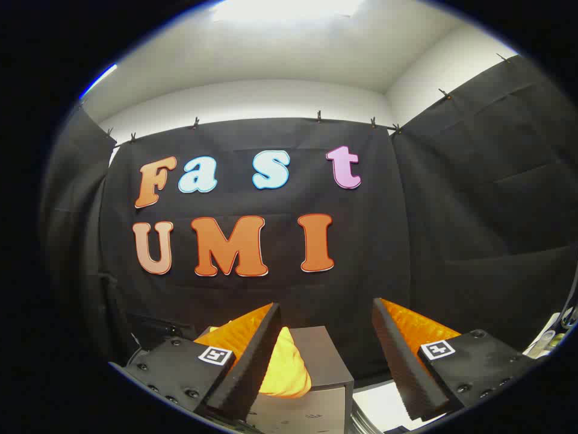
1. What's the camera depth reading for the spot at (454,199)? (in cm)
The spot at (454,199) lies at roughly 79.6 centimetres from the camera.
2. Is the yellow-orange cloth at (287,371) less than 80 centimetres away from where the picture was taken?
yep
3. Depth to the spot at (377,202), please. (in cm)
Seen from the camera, the spot at (377,202) lies at a depth of 118.4 centimetres.
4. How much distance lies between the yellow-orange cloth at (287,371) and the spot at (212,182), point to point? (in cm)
The distance from the yellow-orange cloth at (287,371) to the spot at (212,182) is 113.1 centimetres.
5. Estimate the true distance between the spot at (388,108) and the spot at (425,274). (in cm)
Taking depth into account, the spot at (388,108) and the spot at (425,274) are 288.3 centimetres apart.
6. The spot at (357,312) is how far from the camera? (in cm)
The distance between the lens and the spot at (357,312) is 102.2 centimetres.
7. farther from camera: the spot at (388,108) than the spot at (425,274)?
yep
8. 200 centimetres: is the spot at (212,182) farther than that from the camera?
nope
